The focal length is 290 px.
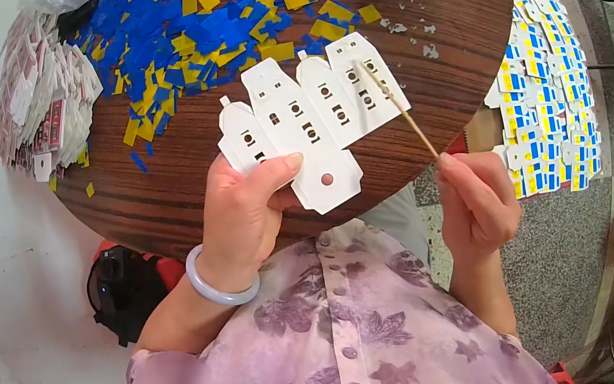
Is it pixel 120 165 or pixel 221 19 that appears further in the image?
pixel 120 165

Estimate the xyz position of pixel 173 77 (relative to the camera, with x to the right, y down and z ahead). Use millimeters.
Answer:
(-161, -138, 303)

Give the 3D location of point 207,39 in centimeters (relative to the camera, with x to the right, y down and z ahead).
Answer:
(-11.9, -18.0, 29.4)

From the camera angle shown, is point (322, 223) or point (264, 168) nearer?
point (264, 168)

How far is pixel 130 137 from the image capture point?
31.9 centimetres

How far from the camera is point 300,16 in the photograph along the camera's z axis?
282 millimetres

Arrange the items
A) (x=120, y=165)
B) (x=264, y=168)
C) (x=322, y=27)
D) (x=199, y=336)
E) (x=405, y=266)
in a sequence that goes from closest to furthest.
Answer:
(x=264, y=168), (x=199, y=336), (x=322, y=27), (x=120, y=165), (x=405, y=266)

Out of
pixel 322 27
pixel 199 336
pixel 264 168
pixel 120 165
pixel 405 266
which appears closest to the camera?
pixel 264 168

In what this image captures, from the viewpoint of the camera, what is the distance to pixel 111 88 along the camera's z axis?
31.6 centimetres

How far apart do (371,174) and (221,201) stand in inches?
6.09

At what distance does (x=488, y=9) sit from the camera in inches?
9.96

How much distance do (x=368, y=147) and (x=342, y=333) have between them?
0.602 ft

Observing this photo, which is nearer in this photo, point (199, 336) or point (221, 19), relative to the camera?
point (199, 336)

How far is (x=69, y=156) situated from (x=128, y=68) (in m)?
0.15

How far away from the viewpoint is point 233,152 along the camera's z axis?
22.7cm

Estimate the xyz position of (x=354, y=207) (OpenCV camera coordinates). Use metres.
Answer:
(0.049, 0.016, 0.296)

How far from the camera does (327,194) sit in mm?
237

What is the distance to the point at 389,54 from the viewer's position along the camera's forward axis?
0.28 m

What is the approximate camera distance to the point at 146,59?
30.2 cm

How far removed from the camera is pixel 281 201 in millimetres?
272

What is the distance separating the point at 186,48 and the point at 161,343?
1.115ft

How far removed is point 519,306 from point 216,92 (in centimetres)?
142.4

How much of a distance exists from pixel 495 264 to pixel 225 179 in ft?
0.93
